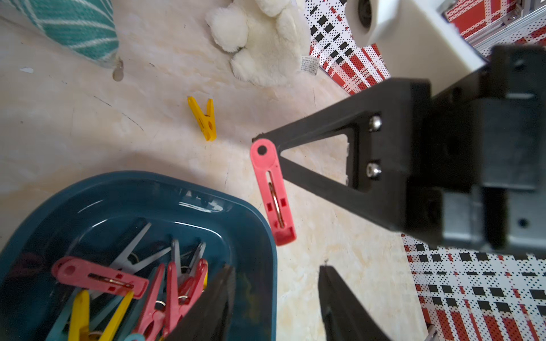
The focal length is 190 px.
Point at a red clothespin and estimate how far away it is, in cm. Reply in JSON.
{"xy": [264, 158], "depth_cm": 8.9}
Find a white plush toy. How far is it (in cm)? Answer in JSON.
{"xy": [264, 26], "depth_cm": 28.6}
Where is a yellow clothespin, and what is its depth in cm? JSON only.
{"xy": [207, 123], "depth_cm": 23.8}
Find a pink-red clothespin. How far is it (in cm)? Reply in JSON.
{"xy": [74, 271], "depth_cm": 11.2}
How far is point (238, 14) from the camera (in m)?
0.278
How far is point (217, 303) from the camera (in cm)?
7.3
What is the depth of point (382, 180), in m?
0.084
